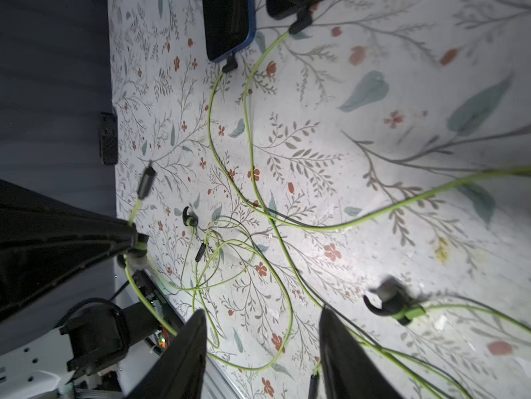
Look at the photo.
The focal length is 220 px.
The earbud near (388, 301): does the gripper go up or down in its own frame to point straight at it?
down
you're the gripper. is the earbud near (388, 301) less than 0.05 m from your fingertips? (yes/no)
no
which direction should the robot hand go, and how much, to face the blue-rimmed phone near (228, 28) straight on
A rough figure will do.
0.04 m left, then 0.13 m up
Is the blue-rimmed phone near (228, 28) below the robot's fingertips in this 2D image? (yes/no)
no
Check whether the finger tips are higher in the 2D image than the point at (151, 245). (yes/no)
no
